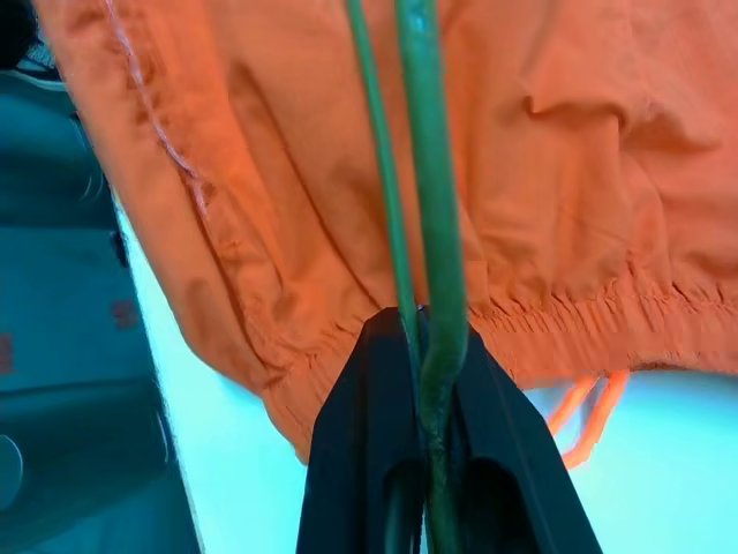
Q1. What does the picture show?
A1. A dark gripper is in front of an orange garment with a gathered edge and cords, lying on a pale surface, with green strands running down the middle of the view.

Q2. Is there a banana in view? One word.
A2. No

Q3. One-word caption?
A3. Clothing

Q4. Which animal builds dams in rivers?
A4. The beaver

Q5. Any idea how far the waistband seen at [575, 323] is from point [219, 256]?
A5. Around 87 mm.

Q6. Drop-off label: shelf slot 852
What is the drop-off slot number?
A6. The drop-off slot number is 852.

